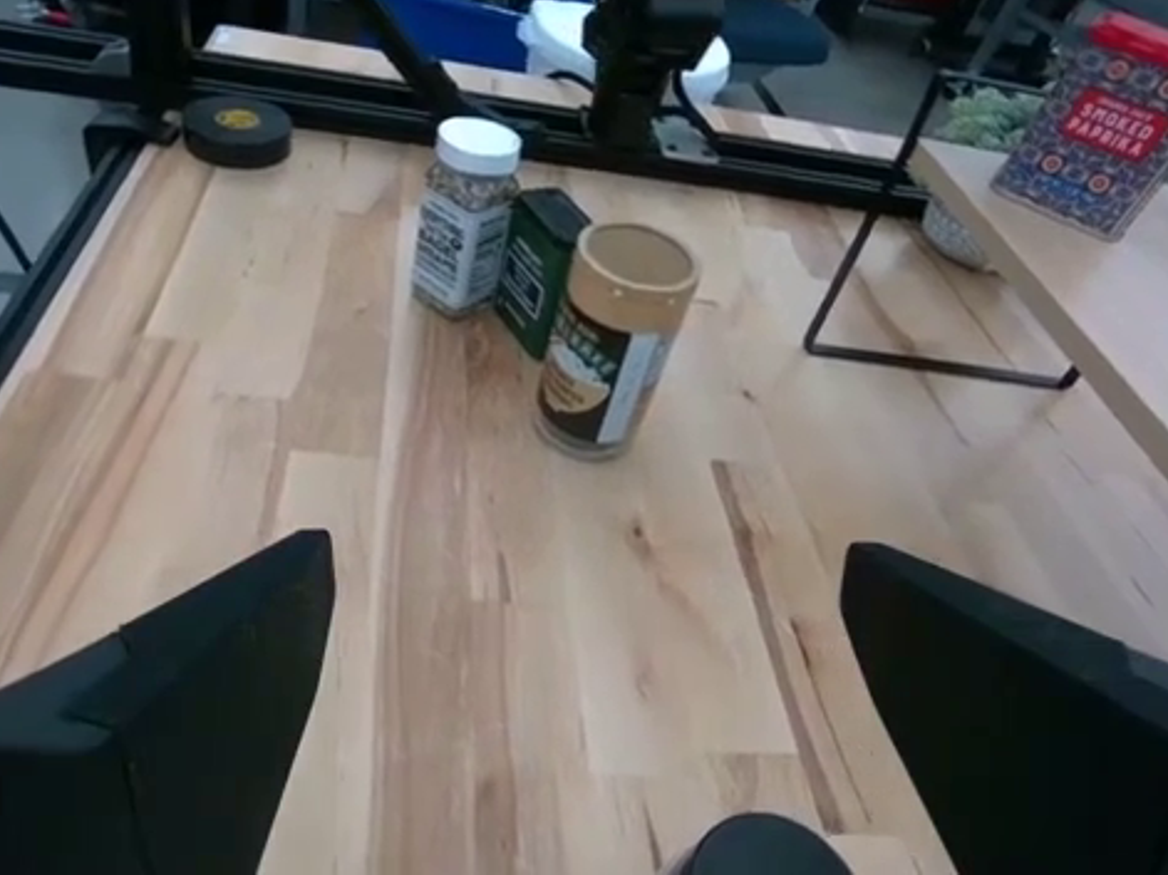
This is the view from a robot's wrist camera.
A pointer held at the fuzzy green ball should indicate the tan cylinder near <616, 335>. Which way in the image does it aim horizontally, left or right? left
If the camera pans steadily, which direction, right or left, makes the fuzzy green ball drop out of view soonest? left
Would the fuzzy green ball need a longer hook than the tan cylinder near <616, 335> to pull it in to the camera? yes
